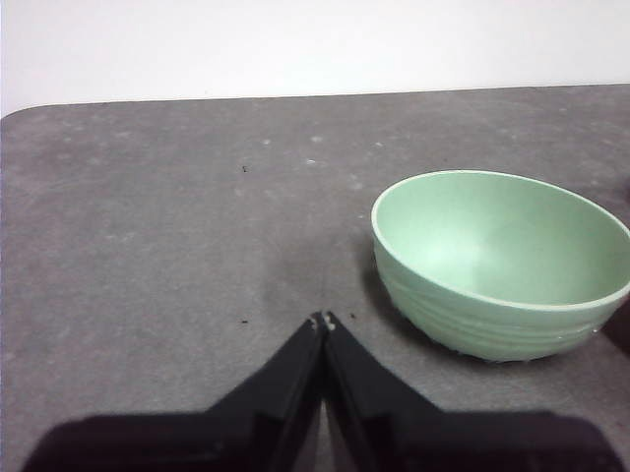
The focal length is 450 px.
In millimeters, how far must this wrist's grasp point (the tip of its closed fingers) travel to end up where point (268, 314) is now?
186

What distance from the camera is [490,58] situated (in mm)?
795

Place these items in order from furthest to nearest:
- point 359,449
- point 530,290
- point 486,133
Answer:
point 486,133, point 530,290, point 359,449

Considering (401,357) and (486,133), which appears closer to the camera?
(401,357)

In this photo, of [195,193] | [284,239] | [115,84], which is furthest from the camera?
[115,84]

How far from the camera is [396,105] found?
731 mm

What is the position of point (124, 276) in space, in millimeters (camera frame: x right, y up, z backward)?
(-153, -31, -346)

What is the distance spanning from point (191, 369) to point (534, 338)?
0.632 feet

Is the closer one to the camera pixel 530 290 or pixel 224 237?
pixel 530 290

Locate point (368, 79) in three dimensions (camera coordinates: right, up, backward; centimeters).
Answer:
(8.1, 27.7, -78.5)

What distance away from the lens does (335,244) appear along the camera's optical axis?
38.7 cm

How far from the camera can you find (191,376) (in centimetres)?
26.7

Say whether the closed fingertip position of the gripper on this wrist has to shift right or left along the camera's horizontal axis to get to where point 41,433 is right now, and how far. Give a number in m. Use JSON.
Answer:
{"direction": "left", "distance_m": 0.148}

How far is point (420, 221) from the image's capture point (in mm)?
330

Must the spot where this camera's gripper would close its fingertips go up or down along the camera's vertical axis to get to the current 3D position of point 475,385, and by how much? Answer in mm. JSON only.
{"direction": "down", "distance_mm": 61}

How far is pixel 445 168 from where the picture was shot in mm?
521

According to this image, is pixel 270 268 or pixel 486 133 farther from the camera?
pixel 486 133

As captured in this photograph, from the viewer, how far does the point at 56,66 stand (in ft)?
2.30

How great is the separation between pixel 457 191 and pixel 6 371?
31.9 cm

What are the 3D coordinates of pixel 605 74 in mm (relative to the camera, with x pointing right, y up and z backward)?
(531, 305, -840)

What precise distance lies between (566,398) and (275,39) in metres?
0.66

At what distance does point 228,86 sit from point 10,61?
0.33 m

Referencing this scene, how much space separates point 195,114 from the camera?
27.03 inches

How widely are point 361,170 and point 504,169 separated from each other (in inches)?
6.50

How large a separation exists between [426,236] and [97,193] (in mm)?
336

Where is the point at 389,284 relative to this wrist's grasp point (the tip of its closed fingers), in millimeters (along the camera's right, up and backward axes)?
(40, -2, -133)

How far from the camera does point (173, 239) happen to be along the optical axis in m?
0.39
